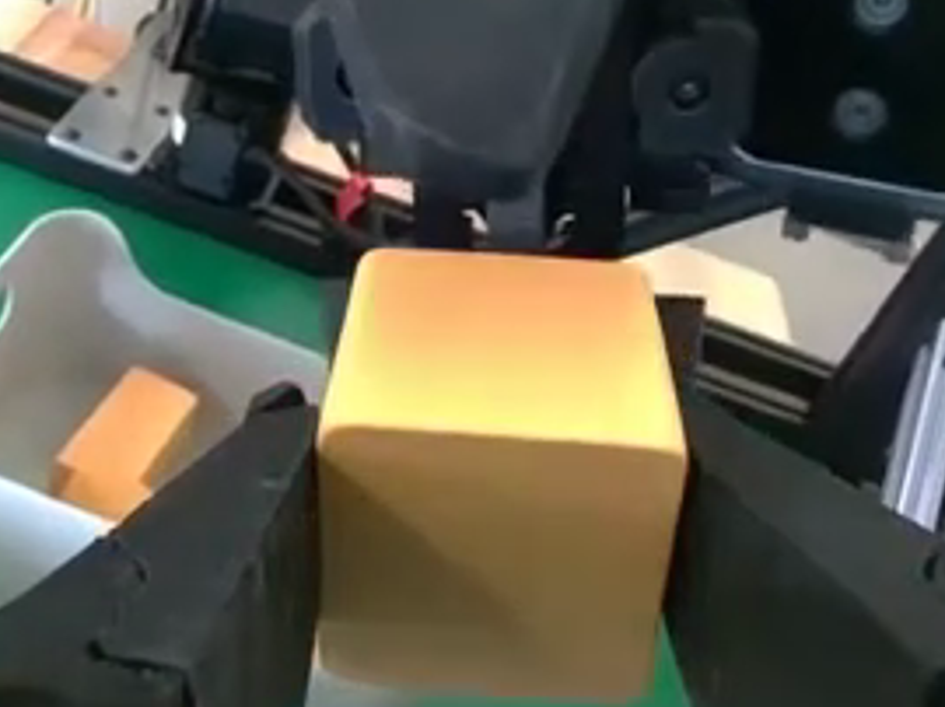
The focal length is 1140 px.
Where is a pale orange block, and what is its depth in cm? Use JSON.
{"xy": [120, 446], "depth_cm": 43.5}
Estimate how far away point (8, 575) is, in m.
0.362
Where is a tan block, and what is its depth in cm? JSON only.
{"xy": [502, 439], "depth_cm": 9.3}
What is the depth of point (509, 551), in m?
0.097
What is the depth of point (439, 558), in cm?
9.8
